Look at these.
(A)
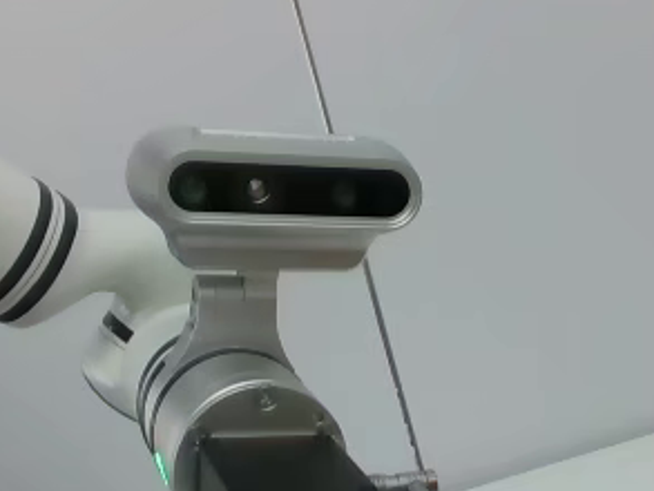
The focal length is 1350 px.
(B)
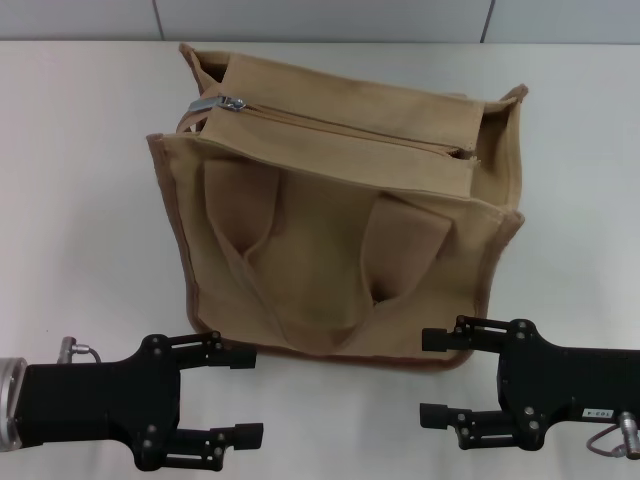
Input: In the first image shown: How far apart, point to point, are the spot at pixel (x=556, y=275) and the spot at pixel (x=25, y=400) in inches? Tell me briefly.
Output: About 13.3in, straight-line.
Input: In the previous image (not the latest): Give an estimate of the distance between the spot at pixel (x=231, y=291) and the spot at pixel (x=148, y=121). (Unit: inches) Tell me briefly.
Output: I get 13.7in.
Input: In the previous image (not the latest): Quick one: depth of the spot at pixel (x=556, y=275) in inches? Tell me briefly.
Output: I'd estimate 33.8in.
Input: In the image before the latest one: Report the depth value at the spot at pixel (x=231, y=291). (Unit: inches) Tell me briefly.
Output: Approximately 19.7in.
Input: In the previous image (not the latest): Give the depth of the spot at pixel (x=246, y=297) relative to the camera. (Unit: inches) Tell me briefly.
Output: I'd estimate 19.7in.
